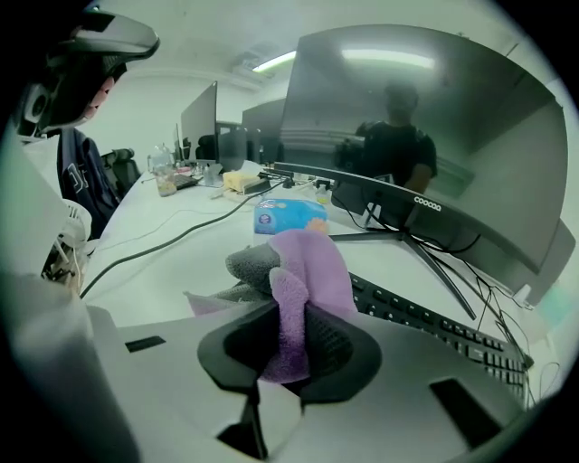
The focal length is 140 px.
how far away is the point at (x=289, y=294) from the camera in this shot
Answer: 9.5 centimetres
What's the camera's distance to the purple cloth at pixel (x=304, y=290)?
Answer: 9.7 centimetres
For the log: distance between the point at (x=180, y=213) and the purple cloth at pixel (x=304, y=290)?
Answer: 41.3 centimetres
